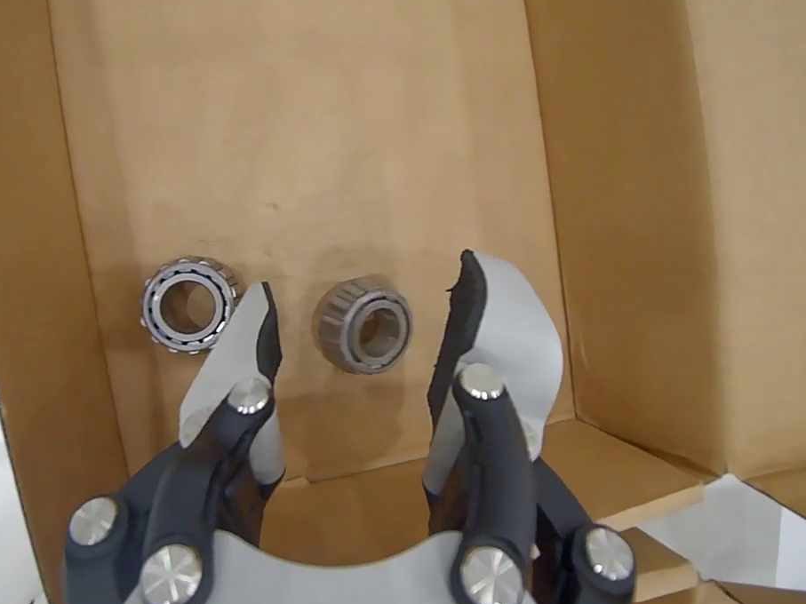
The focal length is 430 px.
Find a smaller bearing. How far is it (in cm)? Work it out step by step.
Location: (189, 298)
Edge pixels: (186, 352), (193, 256)
Span in pixels = √((193 − 186)² + (352 − 256)²) = 96 px
True span ≈ 3.6 cm
Depth = focal length × true span ÷ span in pixels = 430 × 3.6 ÷ 96 = 16.1 cm
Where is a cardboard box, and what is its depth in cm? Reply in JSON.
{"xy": [647, 70], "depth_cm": 14.1}
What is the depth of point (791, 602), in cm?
11.7
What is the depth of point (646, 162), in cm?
14.6
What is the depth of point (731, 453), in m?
0.135
